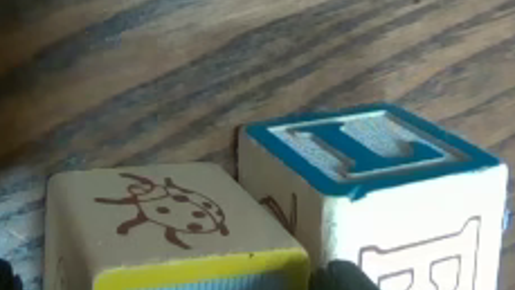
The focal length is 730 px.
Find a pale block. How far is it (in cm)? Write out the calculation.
Location: (385, 189)
Edge pixels: (281, 119), (496, 274)
Span in pixels = sqrt((496 - 281)**2 + (274 - 119)**2) = 265 px
Real span ~ 3.9 cm
Depth = focal length * real span / span in pixels = 730 * 3.9 / 265 = 10.7 cm
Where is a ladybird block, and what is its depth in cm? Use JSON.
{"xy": [174, 266], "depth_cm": 8.8}
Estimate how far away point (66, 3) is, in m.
0.109
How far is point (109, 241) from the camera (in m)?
0.092
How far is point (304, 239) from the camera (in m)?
0.102
